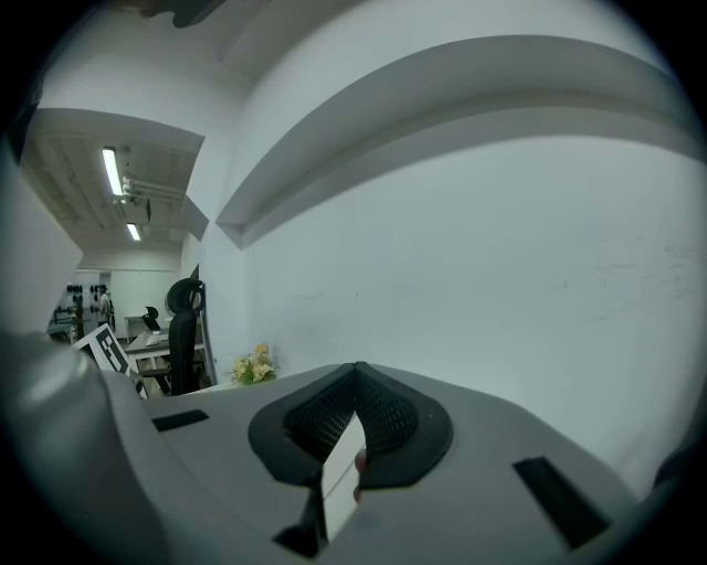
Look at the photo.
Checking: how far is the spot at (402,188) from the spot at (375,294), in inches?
approx. 9.9 inches

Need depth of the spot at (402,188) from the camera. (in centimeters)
approx. 34.0 centimeters

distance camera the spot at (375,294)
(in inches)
approx. 15.0 inches

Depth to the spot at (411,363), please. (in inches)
approx. 12.9 inches

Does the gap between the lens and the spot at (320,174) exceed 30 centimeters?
yep

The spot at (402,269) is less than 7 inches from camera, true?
nope

